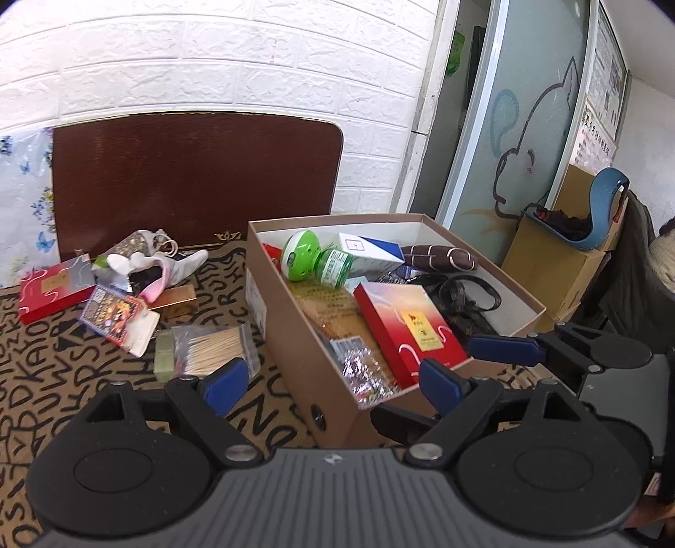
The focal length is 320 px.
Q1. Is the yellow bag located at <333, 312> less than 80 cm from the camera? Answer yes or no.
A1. yes

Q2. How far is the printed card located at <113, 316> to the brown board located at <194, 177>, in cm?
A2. 24.7 cm

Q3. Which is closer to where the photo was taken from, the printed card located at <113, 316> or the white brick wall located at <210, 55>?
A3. Should be the printed card.

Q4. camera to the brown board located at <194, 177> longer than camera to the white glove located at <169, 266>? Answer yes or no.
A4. yes

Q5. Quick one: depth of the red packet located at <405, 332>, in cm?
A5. Looks like 30.8 cm.

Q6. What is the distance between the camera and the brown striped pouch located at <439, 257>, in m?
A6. Approximately 0.414 m.

